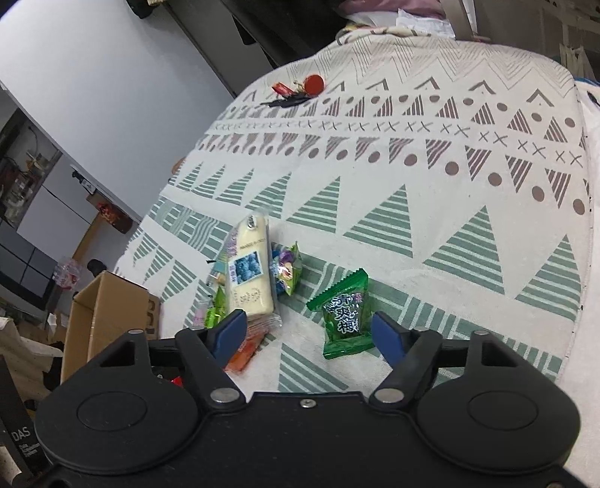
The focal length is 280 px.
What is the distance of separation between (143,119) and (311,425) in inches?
62.67

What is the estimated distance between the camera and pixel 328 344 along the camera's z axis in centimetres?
20.4

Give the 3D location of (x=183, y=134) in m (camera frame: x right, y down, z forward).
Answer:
(-0.712, -0.639, 1.391)

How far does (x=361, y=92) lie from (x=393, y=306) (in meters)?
0.347

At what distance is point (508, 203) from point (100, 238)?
2560 millimetres

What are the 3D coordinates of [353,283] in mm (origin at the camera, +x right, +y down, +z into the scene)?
(34, 28, 209)

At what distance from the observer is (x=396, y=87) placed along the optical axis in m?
0.366

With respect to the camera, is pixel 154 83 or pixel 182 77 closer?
pixel 154 83

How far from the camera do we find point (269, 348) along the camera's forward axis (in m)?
0.243

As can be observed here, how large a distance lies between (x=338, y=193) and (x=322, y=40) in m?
0.517

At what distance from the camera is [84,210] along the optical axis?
1.933 m

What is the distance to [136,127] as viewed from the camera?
1.165 metres

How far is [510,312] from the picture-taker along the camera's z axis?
16.5 cm

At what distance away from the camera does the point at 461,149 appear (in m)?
0.252

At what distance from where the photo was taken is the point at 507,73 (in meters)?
0.269

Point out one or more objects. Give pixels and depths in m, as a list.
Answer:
- red tag (314, 85): 0.453 m
- green plum-candy pack (346, 315): 0.194 m
- long cream wafer pack (249, 273): 0.245 m
- patterned cloth (431, 187): 0.247 m

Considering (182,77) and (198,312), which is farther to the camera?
(182,77)

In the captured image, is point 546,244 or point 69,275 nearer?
point 546,244
